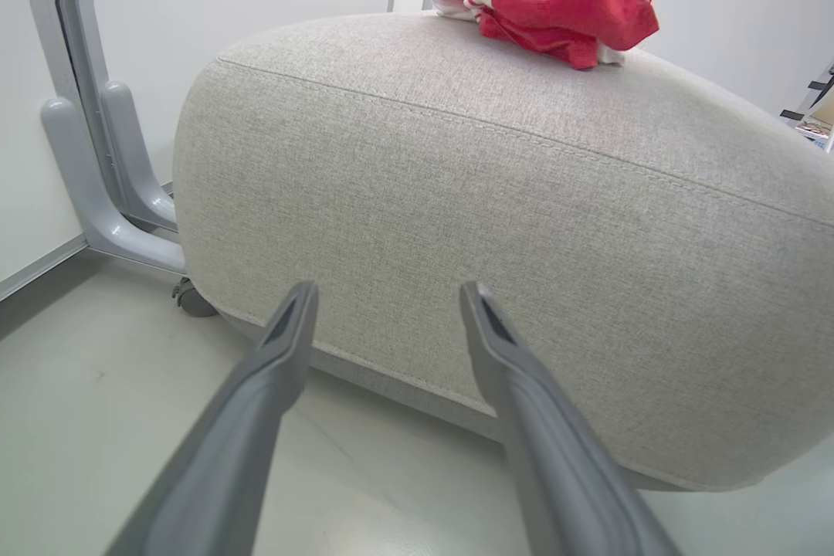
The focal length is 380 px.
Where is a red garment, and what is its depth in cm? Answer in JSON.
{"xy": [557, 28], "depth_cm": 27.3}
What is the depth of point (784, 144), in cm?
23.3
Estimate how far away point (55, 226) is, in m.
0.427
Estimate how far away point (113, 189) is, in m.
0.495
